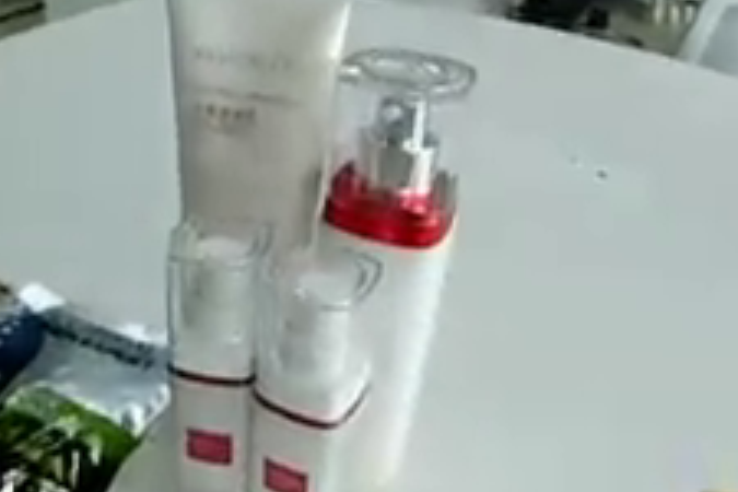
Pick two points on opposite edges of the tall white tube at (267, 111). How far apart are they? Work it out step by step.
Actual size ≈ 5.2 cm
Opposite edges: (174, 104), (331, 117)
Apparent size = √((331 − 174)² + (117 − 104)²) = 158 px
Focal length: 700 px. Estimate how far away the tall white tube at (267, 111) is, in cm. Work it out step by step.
Distance from the camera = focal length × actual size / apparent size = 700 × 5.2 / 158 = 23.0 cm
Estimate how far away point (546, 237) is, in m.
0.45
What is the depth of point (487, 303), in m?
0.38
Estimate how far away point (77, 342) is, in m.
0.33
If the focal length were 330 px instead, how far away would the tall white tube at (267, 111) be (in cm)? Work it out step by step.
Distance from the camera = focal length × actual size / apparent size = 330 × 5.2 / 158 = 10.9 cm
